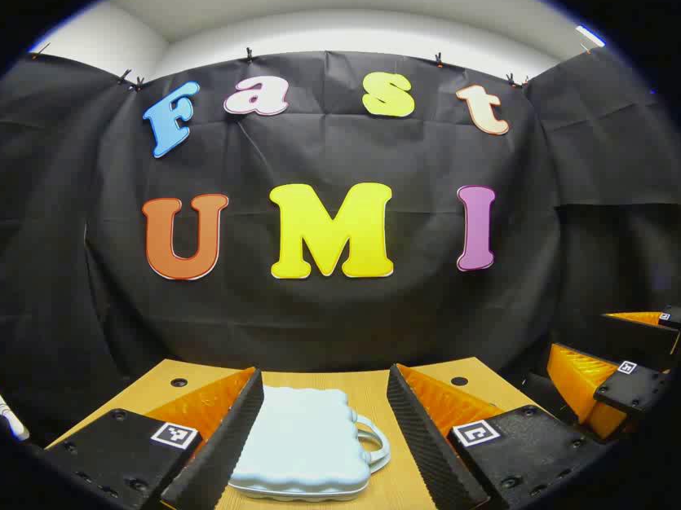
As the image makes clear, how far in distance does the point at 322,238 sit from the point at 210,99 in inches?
25.82

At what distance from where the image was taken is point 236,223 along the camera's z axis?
0.715 m

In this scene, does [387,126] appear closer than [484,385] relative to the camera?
No

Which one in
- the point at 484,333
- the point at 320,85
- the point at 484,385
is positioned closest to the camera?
the point at 484,385

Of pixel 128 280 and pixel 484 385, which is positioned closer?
pixel 484 385

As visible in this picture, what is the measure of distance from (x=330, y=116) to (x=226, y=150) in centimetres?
32.8

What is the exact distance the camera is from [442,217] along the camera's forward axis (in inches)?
28.97

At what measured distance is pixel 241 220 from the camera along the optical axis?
28.20 inches

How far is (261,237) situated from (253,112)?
1.446ft

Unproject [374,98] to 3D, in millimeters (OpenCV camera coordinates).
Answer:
(111, -555, 676)

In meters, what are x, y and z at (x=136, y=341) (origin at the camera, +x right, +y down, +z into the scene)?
(-0.739, 0.353, 0.683)

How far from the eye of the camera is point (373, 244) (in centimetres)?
71.7

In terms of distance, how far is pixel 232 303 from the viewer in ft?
2.396

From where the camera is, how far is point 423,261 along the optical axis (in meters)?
0.745

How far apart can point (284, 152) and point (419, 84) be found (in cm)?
55.8

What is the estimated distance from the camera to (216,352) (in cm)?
72.3

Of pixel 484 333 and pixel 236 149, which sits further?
pixel 484 333

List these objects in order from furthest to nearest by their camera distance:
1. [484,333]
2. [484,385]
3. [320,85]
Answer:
1. [484,333]
2. [320,85]
3. [484,385]

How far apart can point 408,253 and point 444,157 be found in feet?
1.189

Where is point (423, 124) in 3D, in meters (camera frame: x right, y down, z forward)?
(0.267, -0.474, 0.707)

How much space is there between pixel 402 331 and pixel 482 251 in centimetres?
38.2

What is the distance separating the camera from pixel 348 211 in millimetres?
709

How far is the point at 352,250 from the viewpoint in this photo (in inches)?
28.02
